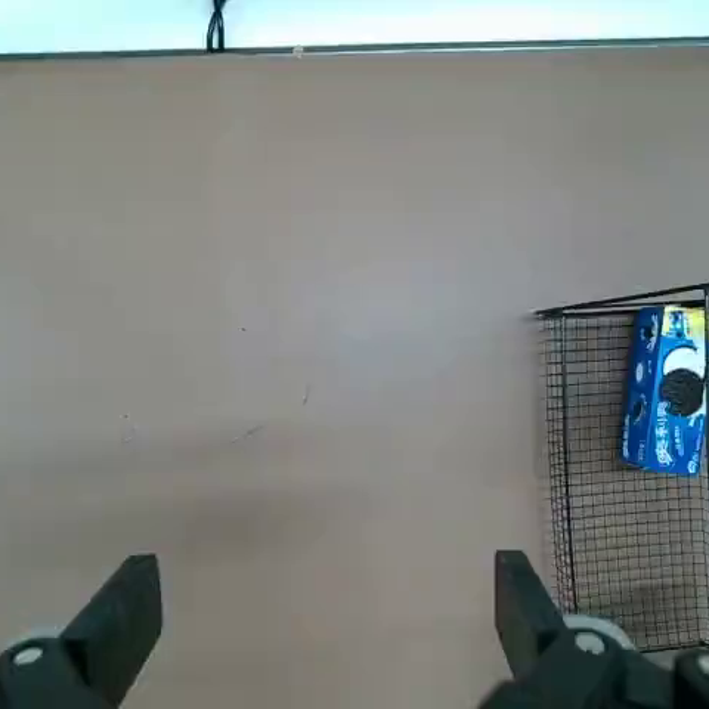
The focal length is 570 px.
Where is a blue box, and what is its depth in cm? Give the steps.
Position in the image: (665, 414)
Opposite edges: (659, 471), (676, 306)
Apparent size = √((676 - 659)² + (471 - 306)²) = 166 px
True size ≈ 17.2 cm
Depth = focal length · true size / apparent size = 570 · 17.2 / 166 = 59.1 cm
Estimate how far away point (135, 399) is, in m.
0.606
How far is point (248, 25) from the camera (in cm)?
61.9
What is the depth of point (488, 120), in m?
0.641
